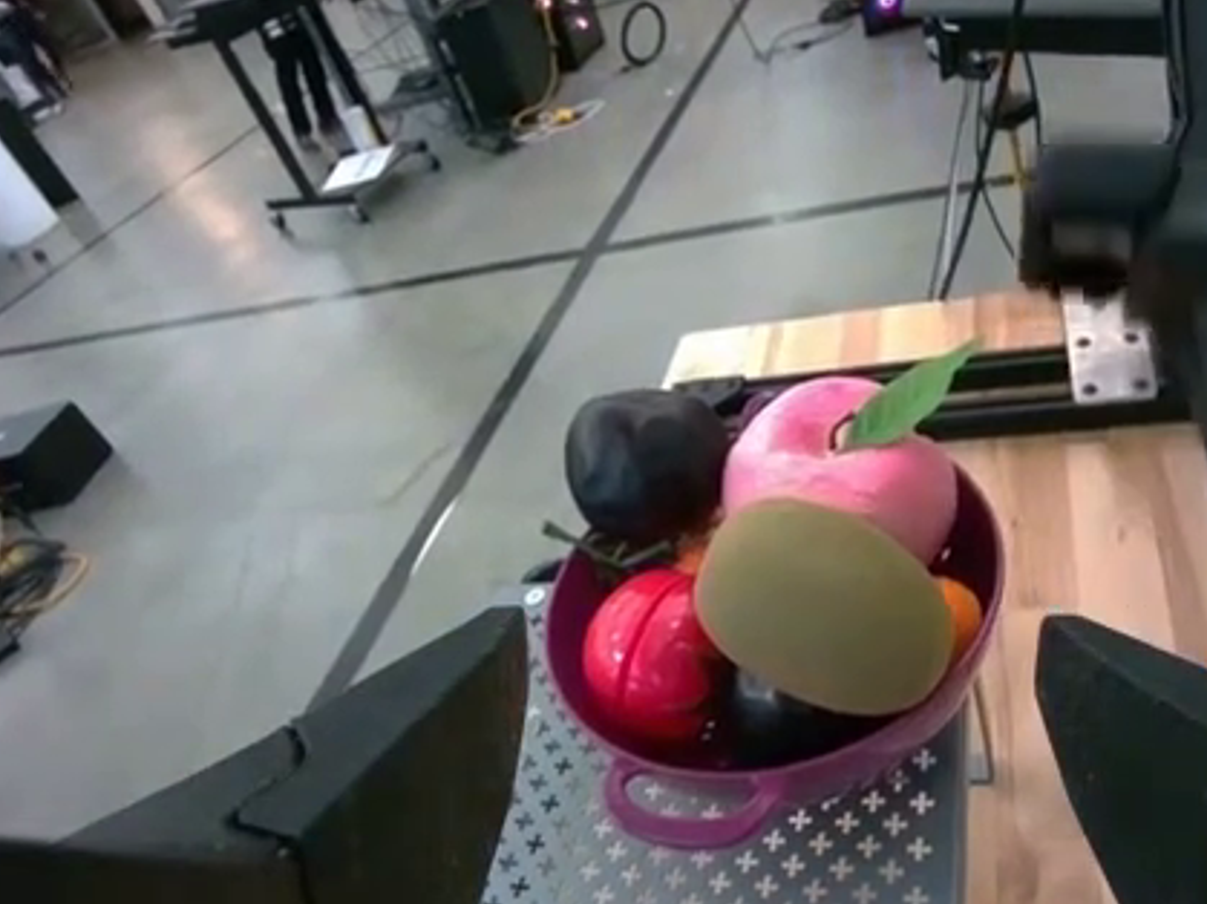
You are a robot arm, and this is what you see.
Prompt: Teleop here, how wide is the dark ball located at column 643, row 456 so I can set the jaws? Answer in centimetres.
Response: 5.2 cm.

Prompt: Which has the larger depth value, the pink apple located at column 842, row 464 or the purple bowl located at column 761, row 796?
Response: The pink apple.

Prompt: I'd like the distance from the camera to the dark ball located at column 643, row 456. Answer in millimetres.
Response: 304 mm.

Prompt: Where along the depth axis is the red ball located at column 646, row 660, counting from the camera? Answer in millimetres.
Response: 285 mm.

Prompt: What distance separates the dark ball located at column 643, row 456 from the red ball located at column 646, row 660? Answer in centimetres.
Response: 6.6 cm.

